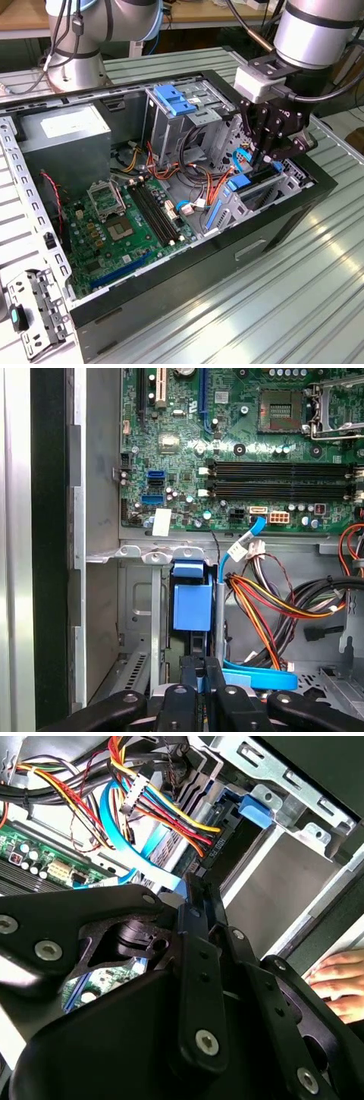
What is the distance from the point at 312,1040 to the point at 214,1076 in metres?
0.054

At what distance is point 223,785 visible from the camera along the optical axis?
0.160 metres

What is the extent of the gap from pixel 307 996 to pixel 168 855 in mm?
118

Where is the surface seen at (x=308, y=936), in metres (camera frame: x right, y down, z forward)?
(0.073, 0.011, 0.175)

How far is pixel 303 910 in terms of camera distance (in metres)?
0.174

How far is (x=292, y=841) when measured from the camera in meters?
0.252

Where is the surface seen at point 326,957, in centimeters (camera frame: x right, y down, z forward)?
(20.1, 5.5, 42.0)

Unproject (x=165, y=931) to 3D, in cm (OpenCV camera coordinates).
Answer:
(-0.6, 0.5, 11.4)

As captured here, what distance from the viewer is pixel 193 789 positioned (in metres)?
0.218

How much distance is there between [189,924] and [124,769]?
0.080 m

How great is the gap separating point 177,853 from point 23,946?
116 mm

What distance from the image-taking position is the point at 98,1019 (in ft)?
0.219

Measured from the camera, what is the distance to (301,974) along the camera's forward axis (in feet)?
0.618

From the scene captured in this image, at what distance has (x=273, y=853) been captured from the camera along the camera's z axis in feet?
0.905

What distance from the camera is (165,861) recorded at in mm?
185

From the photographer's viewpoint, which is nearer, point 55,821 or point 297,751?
point 297,751

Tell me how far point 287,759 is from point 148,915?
0.298ft

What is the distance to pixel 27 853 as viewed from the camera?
288 millimetres

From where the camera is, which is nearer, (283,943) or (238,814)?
(238,814)

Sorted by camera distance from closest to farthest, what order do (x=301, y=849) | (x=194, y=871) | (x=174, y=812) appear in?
1. (x=174, y=812)
2. (x=194, y=871)
3. (x=301, y=849)

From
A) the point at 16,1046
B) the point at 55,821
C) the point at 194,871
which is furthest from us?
the point at 55,821

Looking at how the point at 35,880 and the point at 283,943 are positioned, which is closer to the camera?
the point at 283,943
